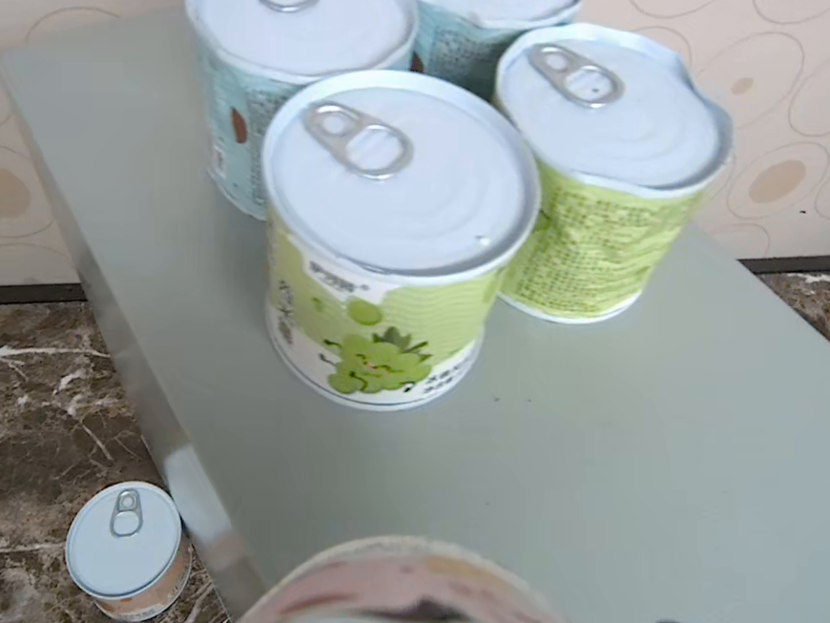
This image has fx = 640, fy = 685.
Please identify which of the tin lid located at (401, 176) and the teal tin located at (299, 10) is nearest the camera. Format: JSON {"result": "tin lid"}
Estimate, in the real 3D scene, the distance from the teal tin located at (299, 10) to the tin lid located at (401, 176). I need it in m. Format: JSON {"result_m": 0.076}
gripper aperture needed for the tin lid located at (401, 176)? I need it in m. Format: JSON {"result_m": 0.075}
